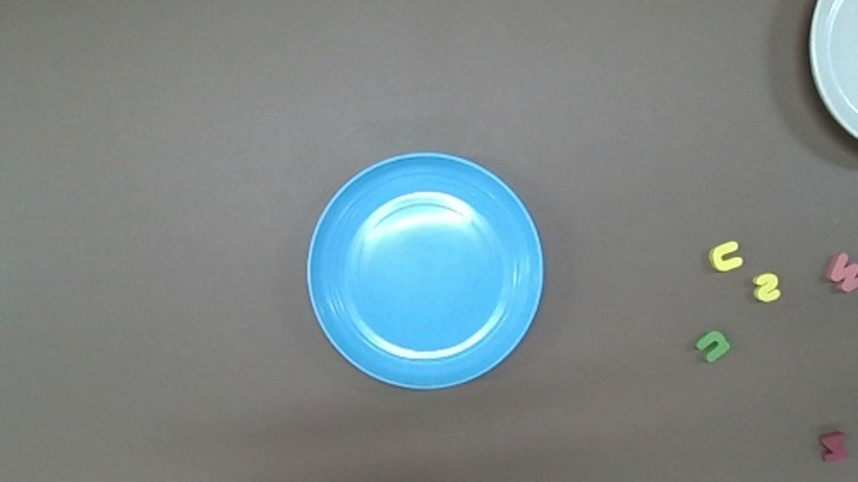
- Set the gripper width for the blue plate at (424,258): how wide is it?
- 0.196 meters
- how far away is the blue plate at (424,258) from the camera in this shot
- 0.575 meters
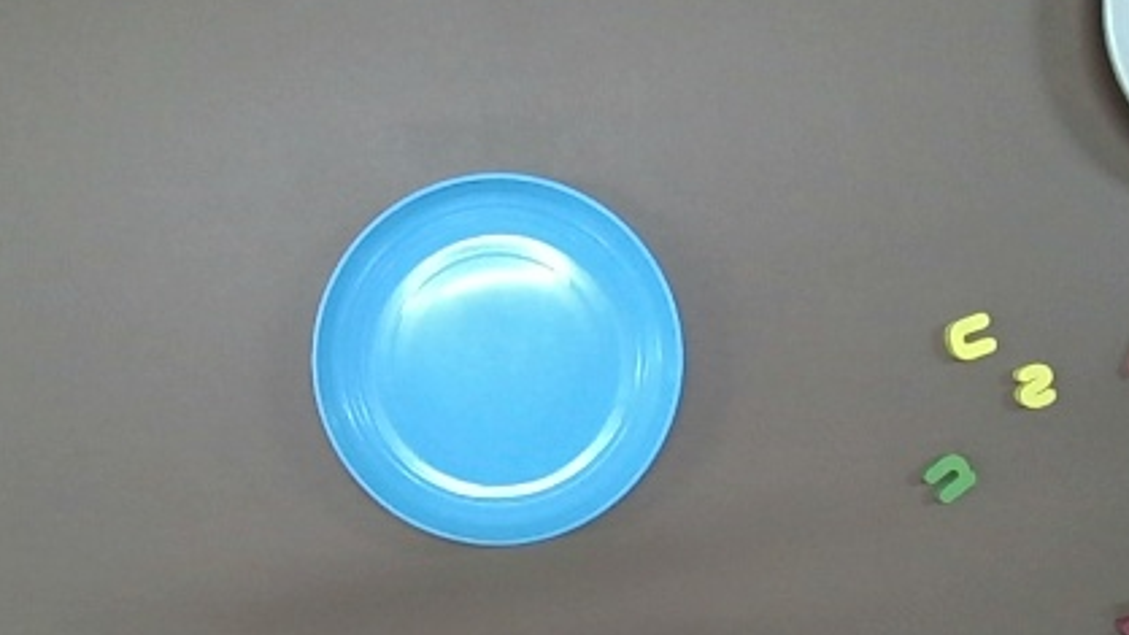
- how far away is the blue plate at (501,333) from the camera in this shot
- 0.575 meters
